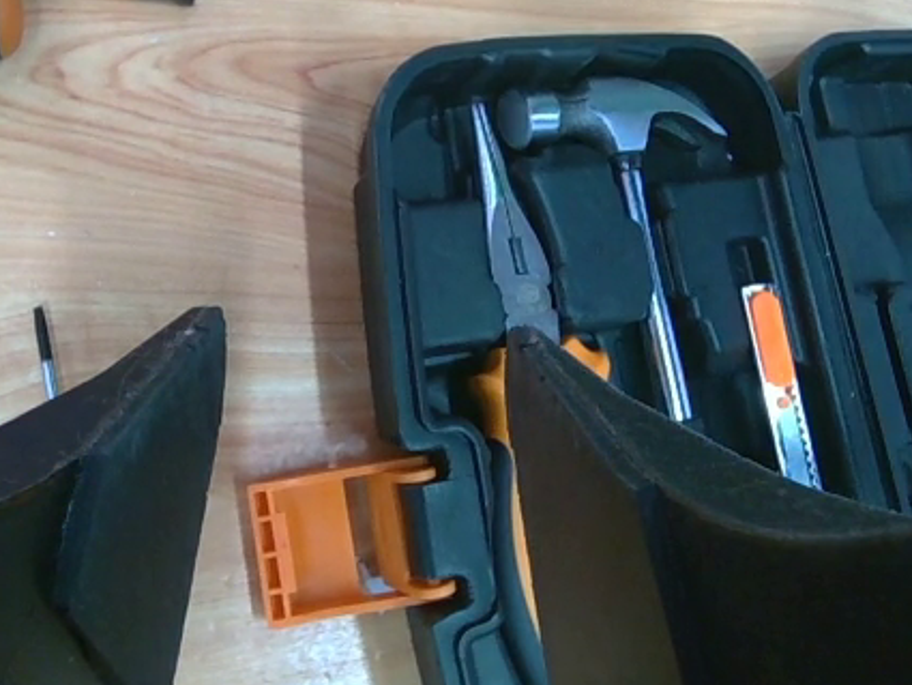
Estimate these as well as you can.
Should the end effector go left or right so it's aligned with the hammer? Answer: Right
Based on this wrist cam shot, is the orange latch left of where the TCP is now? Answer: Yes
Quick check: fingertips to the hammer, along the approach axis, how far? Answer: 11.2 centimetres
